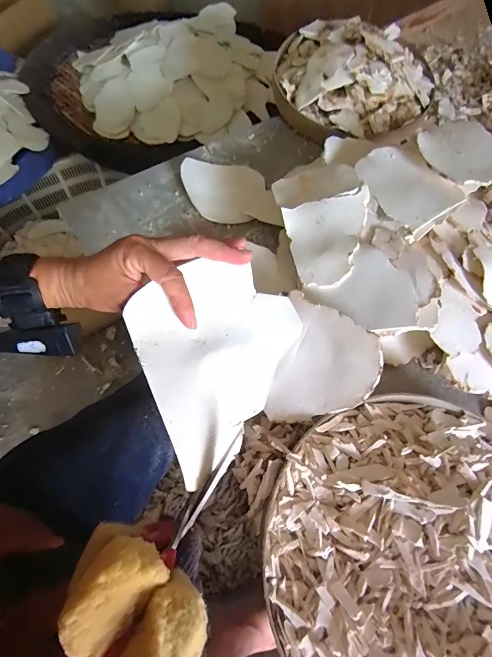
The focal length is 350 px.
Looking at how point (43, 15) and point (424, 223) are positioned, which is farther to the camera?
point (43, 15)

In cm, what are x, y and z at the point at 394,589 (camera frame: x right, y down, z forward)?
(13.2, 23.2, 30.9)

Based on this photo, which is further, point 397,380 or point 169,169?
point 169,169

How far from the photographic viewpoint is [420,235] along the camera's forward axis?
46.0cm

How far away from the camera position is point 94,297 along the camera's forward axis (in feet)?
0.94

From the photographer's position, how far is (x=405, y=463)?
0.35 metres

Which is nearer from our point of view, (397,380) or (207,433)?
(207,433)

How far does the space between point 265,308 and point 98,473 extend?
1.018 feet

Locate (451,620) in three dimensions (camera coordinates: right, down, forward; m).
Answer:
(0.172, 0.244, 0.291)

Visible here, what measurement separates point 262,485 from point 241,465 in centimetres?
3.2

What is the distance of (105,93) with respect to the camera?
1.04 metres

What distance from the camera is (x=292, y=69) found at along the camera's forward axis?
631 millimetres

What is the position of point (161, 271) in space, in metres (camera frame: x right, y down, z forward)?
(-0.067, -0.045, 0.275)

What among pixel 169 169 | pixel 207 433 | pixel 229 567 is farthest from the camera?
pixel 229 567

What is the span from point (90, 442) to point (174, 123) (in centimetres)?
91.5

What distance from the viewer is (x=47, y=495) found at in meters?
0.41

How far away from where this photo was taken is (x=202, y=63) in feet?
3.32

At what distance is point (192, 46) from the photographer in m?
1.01

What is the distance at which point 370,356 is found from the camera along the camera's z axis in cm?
36.1

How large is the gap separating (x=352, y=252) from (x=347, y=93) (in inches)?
13.90

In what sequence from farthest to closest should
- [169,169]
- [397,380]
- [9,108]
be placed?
1. [9,108]
2. [169,169]
3. [397,380]

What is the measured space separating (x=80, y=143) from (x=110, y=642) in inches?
44.95

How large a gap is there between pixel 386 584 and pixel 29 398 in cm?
97.1
